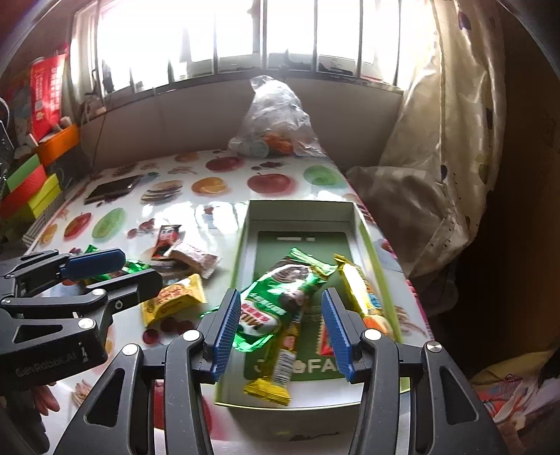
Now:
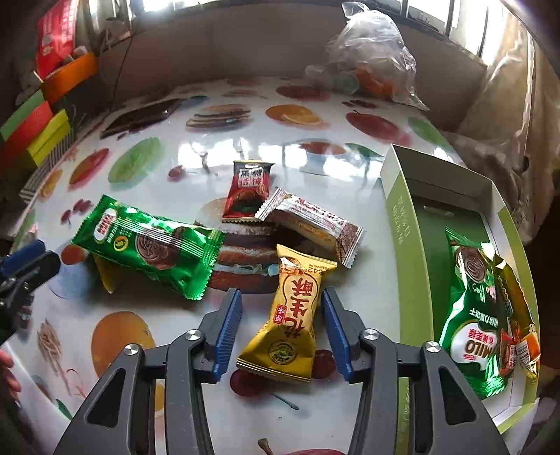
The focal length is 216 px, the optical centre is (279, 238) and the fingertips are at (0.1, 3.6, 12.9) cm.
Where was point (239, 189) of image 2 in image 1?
[160, 241]
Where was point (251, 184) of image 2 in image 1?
[165, 238]
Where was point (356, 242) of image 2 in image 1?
[214, 264]
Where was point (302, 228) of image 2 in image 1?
[186, 260]
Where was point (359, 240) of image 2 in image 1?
[216, 263]
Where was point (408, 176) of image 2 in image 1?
[260, 218]
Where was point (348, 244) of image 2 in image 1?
[207, 265]
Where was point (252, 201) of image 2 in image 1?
[165, 247]
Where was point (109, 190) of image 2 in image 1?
[93, 242]
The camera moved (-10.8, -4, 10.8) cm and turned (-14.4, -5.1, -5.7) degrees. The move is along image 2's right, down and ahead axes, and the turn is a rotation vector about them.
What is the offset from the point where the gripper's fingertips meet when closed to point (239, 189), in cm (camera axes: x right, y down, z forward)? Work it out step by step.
In image 1: (160, 241)
Lens distortion: too large to triangulate
Depth ≈ 16.5 cm
Right of the camera = (x - centre x) * depth / focal length = (239 - 279) * 16.5 / 216 = -3.1 cm
Down from the camera = (y - centre y) * depth / focal length = (189 - 238) * 16.5 / 216 = -3.7 cm
Offset = (right, down, depth) - fingertips = (-3.1, -3.7, 16.5) - (0.1, 3.6, 12.9) = (-3.2, -7.3, 3.6) cm
Would the fingertips close on that exact spot? no
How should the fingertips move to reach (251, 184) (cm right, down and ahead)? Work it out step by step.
In image 1: (165, 238)
Lens distortion: too large to triangulate
Depth ≈ 16.5 cm
Right of the camera = (x - centre x) * depth / focal length = (251 - 279) * 16.5 / 216 = -2.1 cm
Down from the camera = (y - centre y) * depth / focal length = (184 - 238) * 16.5 / 216 = -4.1 cm
Offset = (right, down, depth) - fingertips = (-2.1, -4.1, 16.5) - (0.1, 3.6, 12.9) = (-2.2, -7.7, 3.6) cm
Would the fingertips close on that exact spot? no
